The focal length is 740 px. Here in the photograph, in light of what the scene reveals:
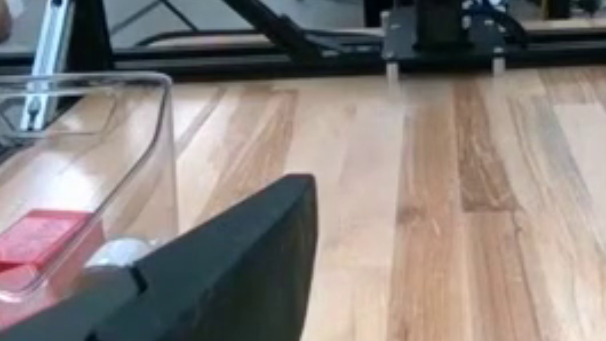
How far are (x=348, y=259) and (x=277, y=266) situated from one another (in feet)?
1.20

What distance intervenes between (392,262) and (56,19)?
463mm

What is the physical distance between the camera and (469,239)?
1.496ft

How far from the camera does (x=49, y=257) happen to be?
44.0 cm

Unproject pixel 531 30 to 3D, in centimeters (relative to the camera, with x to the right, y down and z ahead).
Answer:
(25.4, -15.4, 78.8)

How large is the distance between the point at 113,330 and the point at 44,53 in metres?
0.72

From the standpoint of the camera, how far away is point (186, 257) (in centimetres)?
8.3

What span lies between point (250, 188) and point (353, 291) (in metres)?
0.16

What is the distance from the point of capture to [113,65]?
81.3 cm

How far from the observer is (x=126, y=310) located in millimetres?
72

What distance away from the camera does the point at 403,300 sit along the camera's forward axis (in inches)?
16.11

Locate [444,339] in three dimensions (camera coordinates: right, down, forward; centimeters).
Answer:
(7.2, 8.5, 37.7)

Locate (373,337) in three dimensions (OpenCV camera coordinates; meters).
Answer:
(0.037, 0.084, 0.386)

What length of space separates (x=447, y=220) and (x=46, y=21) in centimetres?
46.7

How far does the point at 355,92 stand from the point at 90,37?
10.96 inches

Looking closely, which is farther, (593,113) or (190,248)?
(593,113)

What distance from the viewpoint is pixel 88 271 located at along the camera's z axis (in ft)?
1.39

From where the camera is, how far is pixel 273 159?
597 millimetres

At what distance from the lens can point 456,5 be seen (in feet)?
2.37
